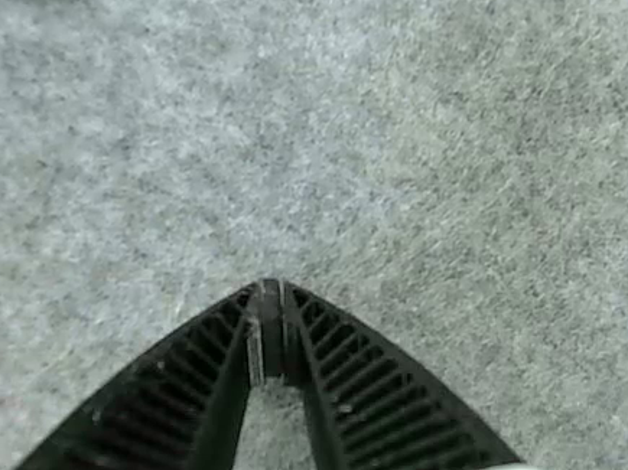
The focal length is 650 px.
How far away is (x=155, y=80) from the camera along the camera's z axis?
0.126m

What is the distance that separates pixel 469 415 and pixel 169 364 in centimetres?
4.6

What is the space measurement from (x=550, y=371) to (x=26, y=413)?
11.5cm

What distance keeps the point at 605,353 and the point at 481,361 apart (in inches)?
1.29

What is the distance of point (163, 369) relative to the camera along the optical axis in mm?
102

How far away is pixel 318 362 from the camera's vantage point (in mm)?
107

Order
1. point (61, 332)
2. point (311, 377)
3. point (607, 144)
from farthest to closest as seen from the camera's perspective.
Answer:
point (607, 144), point (61, 332), point (311, 377)

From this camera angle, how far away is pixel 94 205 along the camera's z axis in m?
0.127

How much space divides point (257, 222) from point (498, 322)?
0.203 ft

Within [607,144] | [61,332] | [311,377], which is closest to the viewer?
[311,377]

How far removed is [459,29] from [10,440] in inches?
4.87

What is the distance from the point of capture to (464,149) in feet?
0.481

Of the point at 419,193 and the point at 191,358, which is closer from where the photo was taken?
the point at 191,358

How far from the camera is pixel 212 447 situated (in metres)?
0.097

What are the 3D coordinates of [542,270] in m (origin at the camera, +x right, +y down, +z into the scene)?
(0.054, 0.008, 0.156)

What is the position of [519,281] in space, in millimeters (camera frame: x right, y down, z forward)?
(48, 11, 155)

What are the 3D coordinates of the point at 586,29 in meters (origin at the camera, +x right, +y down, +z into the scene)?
(0.063, -0.048, 0.150)

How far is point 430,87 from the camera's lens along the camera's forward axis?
142 mm

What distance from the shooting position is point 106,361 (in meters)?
0.132

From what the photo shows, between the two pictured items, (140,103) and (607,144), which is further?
(607,144)

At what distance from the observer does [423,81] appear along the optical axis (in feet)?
0.464

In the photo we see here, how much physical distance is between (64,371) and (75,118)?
0.161 ft

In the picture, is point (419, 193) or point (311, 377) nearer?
point (311, 377)
